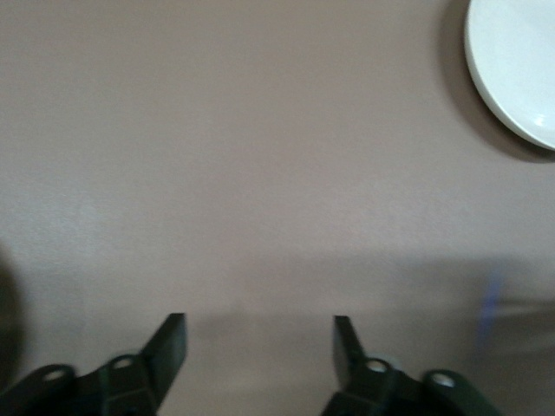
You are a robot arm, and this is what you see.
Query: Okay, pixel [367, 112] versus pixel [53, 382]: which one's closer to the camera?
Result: pixel [53, 382]
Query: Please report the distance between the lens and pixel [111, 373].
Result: 0.105 m
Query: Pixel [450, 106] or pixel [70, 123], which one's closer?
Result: pixel [70, 123]
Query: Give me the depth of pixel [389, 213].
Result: 0.280 m
